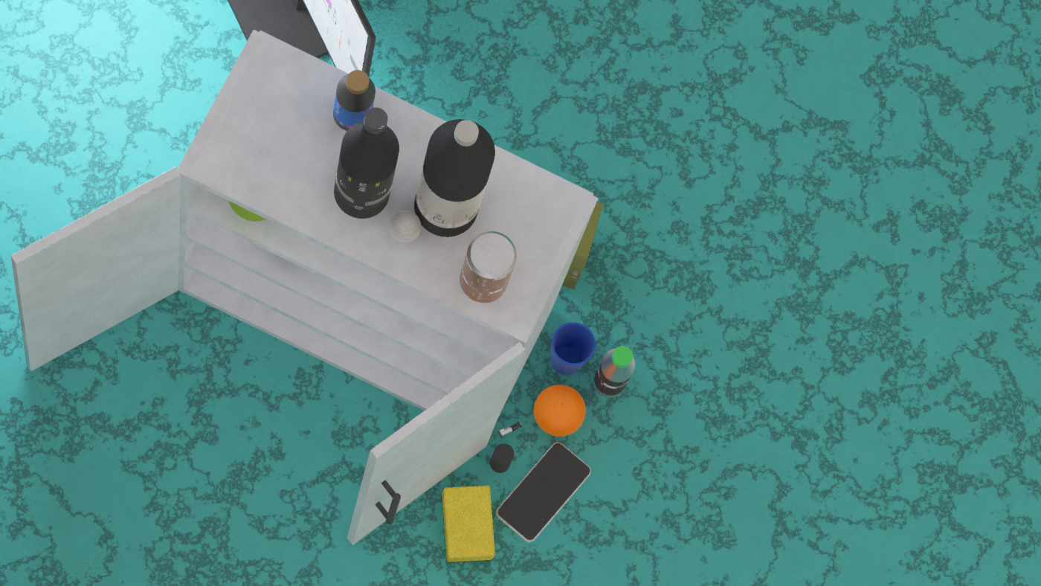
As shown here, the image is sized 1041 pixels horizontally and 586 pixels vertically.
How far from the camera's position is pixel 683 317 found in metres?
5.029

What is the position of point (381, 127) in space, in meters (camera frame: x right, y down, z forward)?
(-0.177, -0.211, 4.155)

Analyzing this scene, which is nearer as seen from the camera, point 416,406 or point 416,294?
point 416,294

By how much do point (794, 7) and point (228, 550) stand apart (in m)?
1.256

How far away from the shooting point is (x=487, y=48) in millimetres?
5120

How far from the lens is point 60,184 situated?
4.983 m

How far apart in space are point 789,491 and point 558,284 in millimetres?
600

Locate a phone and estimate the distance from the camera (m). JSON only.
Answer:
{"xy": [543, 491], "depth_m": 4.919}

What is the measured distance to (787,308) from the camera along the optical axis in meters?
5.051

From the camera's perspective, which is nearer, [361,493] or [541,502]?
[361,493]

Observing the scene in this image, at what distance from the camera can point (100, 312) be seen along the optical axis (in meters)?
4.819

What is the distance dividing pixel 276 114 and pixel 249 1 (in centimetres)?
66.6

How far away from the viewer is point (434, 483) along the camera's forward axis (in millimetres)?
4894

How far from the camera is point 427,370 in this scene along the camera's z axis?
480.4 cm

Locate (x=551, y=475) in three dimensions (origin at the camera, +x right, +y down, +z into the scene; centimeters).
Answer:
(4.7, 27.5, 492.7)

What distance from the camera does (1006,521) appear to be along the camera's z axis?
4.992 metres

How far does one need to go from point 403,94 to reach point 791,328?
70.3cm

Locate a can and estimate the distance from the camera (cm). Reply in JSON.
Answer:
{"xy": [488, 267], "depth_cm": 430.6}
